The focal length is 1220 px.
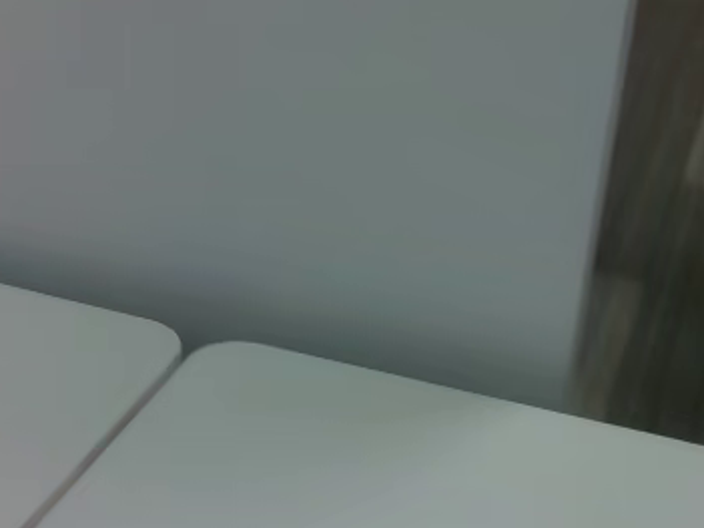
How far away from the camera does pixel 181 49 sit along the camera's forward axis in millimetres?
638

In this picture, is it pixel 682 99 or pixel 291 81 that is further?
pixel 682 99

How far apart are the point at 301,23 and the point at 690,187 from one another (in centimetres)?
208.0

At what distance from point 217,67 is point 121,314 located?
6.17 inches

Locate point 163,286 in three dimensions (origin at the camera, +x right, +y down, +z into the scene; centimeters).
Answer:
(-11.1, 1.3, 71.5)

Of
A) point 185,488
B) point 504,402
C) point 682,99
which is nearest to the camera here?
point 185,488

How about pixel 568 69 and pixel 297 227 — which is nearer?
pixel 568 69

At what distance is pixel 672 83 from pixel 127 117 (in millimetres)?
2581

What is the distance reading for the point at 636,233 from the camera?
7.816 ft

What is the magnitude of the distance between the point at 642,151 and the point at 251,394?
7.277 ft

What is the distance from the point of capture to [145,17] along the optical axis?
63.6 centimetres

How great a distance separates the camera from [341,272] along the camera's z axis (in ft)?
2.199

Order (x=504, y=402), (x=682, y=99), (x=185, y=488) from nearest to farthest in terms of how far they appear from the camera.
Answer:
(x=185, y=488) < (x=504, y=402) < (x=682, y=99)

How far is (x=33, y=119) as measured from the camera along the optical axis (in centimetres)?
68.9

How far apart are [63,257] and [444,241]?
240 mm

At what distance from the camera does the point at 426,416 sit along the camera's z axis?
0.616 metres

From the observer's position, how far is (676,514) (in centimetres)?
55.7

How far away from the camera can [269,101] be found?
0.635m

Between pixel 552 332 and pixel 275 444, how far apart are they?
0.160 metres

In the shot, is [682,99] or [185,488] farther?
[682,99]

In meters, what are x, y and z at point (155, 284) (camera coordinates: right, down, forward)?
(-0.116, 0.012, 0.716)

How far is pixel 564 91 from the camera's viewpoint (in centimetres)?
58.3

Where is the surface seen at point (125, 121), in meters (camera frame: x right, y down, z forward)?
(-0.125, -0.078, 0.671)
